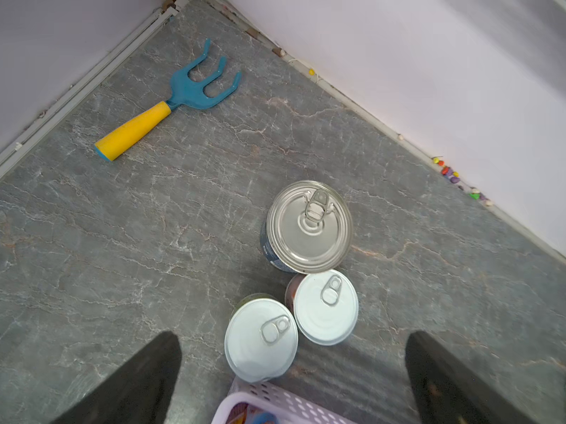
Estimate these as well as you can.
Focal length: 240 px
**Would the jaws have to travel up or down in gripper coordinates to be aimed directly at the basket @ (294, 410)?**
down

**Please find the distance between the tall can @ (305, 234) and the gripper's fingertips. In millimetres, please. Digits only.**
137

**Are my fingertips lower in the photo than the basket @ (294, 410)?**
no

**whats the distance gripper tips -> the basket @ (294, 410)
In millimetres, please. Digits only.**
188

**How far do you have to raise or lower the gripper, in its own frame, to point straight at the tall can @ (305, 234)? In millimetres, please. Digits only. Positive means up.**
-36

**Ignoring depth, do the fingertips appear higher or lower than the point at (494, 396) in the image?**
higher

